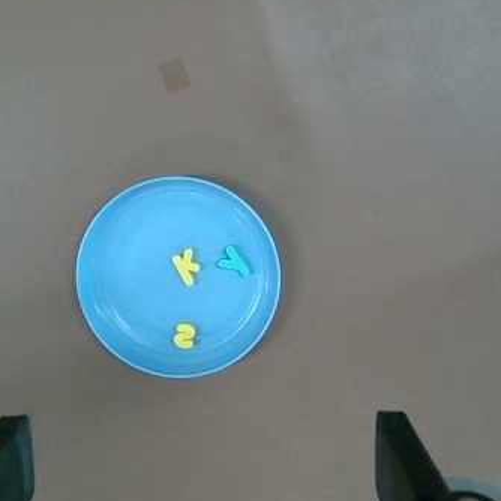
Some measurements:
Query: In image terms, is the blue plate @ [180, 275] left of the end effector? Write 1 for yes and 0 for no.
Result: 1
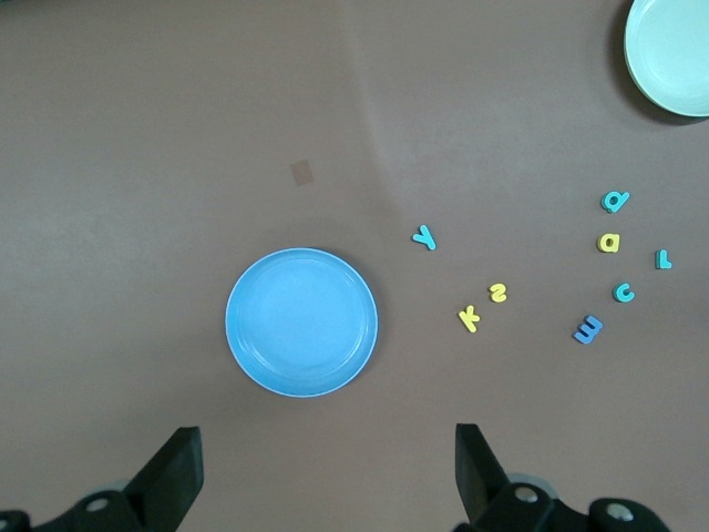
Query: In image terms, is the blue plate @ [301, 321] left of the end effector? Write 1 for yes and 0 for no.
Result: 1
